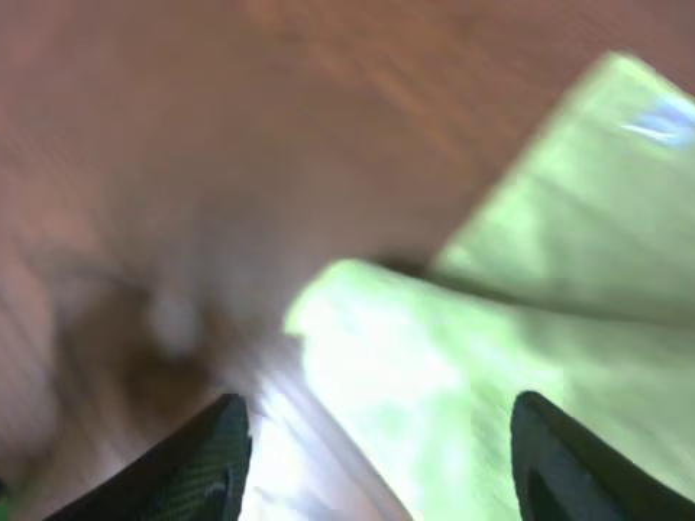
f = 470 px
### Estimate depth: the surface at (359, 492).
Around 25.1cm.

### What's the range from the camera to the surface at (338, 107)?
It's roughly 29.3cm from the lens.

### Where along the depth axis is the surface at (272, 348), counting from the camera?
27.6cm or so.

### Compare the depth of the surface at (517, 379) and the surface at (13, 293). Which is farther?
The farther one is the surface at (13, 293).

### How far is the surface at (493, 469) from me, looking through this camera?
Approximately 23.6cm.

